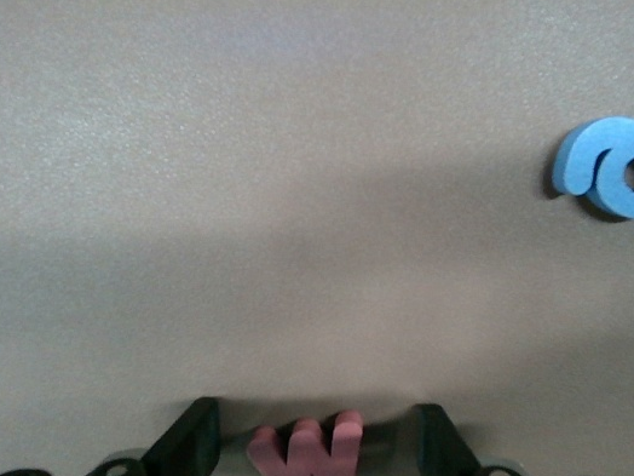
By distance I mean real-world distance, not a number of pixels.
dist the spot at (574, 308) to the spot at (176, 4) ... 14.2 centimeters
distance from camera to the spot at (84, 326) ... 14.8 centimeters
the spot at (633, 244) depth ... 12.9 centimeters
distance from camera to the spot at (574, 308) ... 13.3 centimeters
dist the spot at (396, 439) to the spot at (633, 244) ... 9.2 centimeters
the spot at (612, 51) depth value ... 12.2 centimeters
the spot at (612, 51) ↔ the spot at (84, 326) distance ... 17.2 centimeters
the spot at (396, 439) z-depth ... 14.5 centimeters
